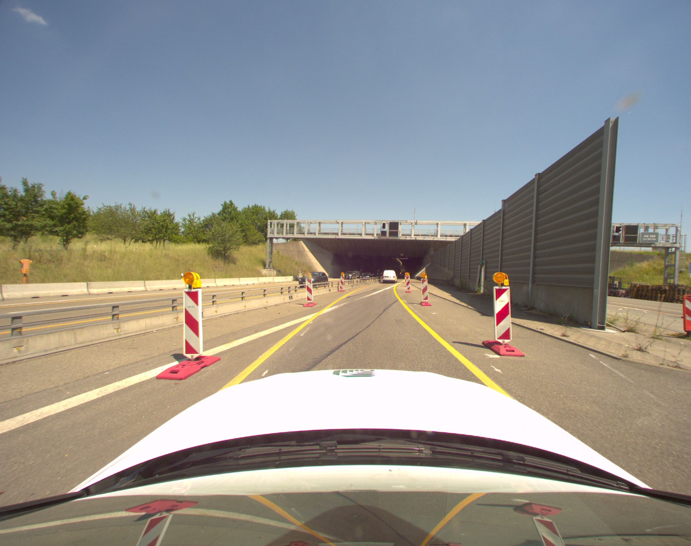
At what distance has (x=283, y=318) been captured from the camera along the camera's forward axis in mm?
8572

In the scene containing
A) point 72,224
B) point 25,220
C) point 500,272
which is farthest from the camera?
point 72,224

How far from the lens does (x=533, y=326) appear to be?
22.9 feet

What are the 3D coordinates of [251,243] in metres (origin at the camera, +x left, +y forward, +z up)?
(19.48, 51.03, 5.46)

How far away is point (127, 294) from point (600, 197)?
25.7 m

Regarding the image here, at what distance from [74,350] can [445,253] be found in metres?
38.1

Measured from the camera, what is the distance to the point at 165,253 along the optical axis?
29.2 m

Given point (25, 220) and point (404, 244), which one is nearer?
point (25, 220)

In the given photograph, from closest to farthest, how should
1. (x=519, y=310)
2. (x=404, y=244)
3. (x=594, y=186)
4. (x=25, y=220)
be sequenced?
1. (x=594, y=186)
2. (x=519, y=310)
3. (x=25, y=220)
4. (x=404, y=244)

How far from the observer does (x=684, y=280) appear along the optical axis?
31.2 meters

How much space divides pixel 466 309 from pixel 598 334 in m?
4.51

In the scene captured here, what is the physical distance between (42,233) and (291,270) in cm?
3237

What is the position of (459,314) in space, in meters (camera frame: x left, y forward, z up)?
(-3.93, 9.29, -1.54)

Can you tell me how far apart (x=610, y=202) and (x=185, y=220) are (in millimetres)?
48285

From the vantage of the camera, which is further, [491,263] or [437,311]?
[491,263]

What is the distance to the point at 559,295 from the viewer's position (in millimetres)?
9120

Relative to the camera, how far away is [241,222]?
4639 cm

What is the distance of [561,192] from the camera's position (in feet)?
30.9

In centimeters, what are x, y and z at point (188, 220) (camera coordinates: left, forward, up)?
(2617, 4167, 806)

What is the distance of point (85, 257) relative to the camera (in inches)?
846

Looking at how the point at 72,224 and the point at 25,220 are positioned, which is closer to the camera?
the point at 25,220

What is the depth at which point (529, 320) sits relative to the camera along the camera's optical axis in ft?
26.4

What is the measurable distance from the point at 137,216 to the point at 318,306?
28584mm
